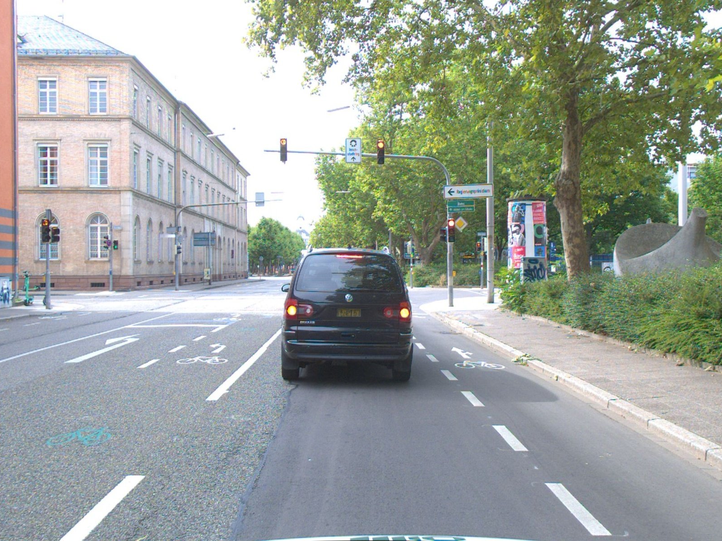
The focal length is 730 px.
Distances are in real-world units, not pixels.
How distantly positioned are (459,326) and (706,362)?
9.46m

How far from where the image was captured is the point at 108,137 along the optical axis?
44.6 m

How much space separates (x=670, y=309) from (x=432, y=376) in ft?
12.7

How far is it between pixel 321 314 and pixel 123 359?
171 inches

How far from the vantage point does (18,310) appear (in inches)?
1029

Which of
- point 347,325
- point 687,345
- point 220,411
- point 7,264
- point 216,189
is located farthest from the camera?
point 216,189

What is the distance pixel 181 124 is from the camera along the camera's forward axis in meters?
57.4

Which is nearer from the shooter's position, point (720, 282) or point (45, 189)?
point (720, 282)

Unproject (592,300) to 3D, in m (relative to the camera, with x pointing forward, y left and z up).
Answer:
(14.49, -4.61, -0.56)

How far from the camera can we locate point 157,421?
23.4 feet

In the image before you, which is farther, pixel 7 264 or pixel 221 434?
pixel 7 264

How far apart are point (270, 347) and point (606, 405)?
6985 millimetres

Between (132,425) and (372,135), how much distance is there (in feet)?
141

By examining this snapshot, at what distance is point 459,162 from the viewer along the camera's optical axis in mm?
45991

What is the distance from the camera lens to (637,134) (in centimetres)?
1926

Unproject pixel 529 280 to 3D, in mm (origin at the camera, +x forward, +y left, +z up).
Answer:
(23744, -5524, -309)

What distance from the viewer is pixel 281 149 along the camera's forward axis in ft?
89.1

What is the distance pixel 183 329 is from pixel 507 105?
9.91m

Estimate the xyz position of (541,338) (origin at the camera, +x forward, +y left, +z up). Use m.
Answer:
(14.59, -3.63, -1.30)

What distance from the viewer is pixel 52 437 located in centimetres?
641

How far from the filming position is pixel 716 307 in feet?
33.3

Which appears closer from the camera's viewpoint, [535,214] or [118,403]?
[118,403]

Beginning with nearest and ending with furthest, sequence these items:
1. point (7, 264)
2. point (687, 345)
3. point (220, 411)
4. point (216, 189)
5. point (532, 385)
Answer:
point (220, 411) < point (532, 385) < point (687, 345) < point (7, 264) < point (216, 189)
